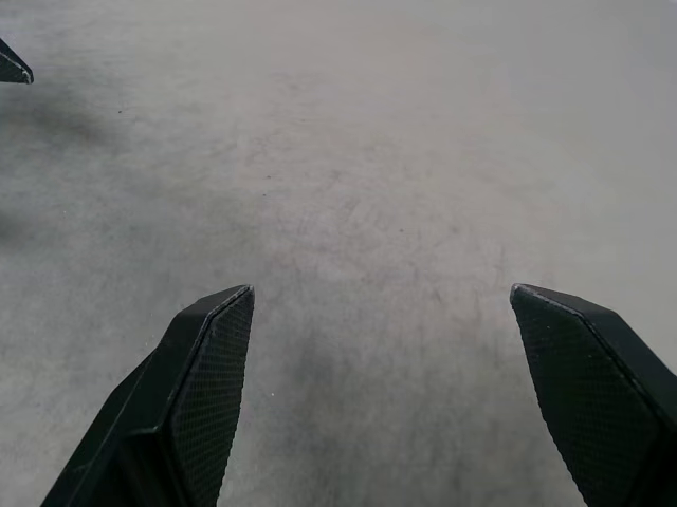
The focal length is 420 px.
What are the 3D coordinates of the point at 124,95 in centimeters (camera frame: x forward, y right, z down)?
(21.2, -10.6, -8.1)

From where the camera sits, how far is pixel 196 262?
0.504ft

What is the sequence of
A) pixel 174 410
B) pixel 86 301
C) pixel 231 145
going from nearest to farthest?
pixel 174 410 → pixel 86 301 → pixel 231 145

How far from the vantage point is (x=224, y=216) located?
0.168 meters

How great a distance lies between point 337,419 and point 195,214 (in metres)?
0.097

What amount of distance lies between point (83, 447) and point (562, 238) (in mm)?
175

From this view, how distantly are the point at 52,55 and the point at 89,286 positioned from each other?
0.162 meters

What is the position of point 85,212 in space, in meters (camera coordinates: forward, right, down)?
(0.164, -0.097, -0.016)

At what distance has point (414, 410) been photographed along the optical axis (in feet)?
0.407

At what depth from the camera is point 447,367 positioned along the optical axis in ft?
0.437

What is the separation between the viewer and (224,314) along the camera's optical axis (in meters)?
0.081

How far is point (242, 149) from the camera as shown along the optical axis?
194 millimetres

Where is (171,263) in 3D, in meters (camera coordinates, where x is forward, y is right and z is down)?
(0.153, -0.058, 0.004)

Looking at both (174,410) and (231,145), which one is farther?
(231,145)

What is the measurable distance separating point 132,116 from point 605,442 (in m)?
0.219

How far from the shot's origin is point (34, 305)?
13.8 cm

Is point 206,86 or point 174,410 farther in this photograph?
point 206,86

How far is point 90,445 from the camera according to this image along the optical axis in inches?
2.20

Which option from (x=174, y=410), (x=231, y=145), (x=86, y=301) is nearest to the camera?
(x=174, y=410)

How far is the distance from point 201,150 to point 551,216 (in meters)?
0.158

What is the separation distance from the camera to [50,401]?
0.119 m

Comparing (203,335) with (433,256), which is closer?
(203,335)

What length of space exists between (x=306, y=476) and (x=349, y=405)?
0.023 meters
